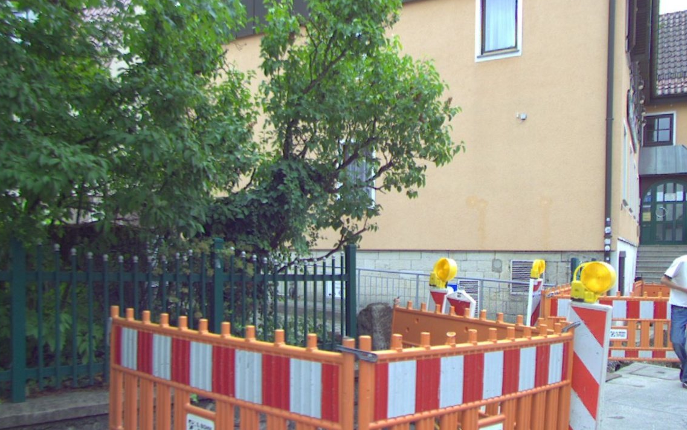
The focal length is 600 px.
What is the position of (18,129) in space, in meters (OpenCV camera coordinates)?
(-2.10, -0.53, 3.82)

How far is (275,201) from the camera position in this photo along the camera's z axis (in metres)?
5.69

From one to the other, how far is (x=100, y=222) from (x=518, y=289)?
31.1 feet

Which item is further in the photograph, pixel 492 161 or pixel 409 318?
pixel 492 161

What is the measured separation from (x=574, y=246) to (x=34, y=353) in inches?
383

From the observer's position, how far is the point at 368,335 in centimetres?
609

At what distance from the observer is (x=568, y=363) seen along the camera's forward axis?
945cm

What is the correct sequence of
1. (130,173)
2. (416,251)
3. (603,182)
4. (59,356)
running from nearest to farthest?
(130,173) → (59,356) → (603,182) → (416,251)

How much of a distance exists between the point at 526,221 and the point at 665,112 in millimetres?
14578

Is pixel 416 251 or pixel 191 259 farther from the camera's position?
pixel 416 251

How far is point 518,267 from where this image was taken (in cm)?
1185

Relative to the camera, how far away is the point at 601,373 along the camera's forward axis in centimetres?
836

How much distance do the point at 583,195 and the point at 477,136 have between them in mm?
2307

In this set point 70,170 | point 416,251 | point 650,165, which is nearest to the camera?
point 70,170

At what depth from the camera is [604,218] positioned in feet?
36.6

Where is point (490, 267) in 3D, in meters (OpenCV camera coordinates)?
(2.94, 1.02, 12.12)

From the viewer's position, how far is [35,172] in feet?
11.8

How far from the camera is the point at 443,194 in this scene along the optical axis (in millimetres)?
12546

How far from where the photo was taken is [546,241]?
11.6 m

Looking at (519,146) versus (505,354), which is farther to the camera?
(519,146)

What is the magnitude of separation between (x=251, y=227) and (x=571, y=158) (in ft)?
25.3

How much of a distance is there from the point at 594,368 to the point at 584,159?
3711mm

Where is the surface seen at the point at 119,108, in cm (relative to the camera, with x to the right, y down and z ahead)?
(-172, -78, 460)
